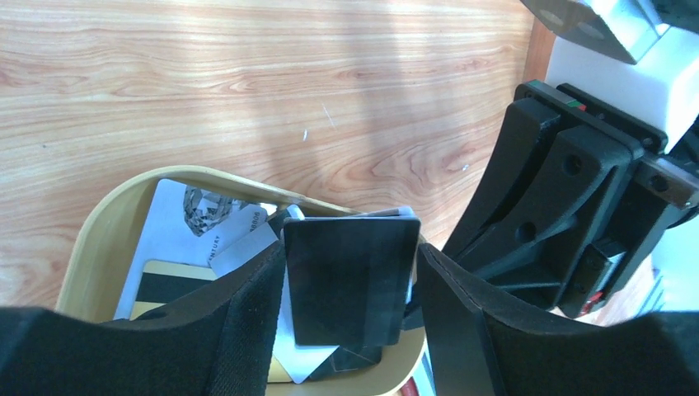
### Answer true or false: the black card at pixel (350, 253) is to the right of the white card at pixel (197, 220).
true

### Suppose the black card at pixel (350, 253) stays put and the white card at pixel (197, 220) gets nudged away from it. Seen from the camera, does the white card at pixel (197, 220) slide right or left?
left

